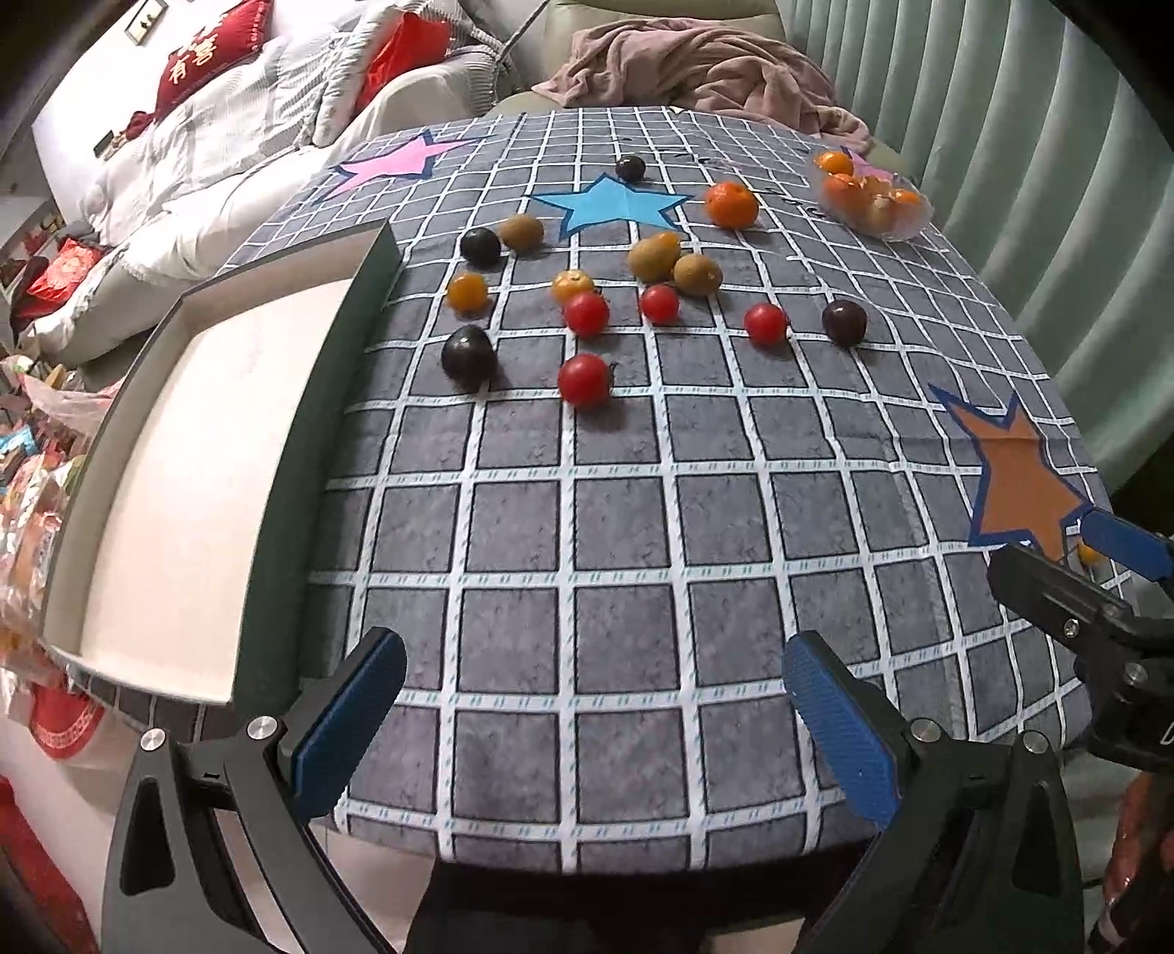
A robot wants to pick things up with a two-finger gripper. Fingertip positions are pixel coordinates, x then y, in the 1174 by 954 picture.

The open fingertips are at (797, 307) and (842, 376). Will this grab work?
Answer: No

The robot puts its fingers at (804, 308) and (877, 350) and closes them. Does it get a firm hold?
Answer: Yes

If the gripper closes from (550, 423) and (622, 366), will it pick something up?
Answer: Yes

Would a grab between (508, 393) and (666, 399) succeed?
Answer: Yes

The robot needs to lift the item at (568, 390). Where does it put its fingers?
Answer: [[565, 444], [606, 350]]

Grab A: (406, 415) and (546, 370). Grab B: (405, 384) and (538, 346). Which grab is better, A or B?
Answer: B

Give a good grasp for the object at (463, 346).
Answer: [[424, 380], [517, 350]]

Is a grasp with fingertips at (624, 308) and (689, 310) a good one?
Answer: Yes

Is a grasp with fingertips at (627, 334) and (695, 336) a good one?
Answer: No

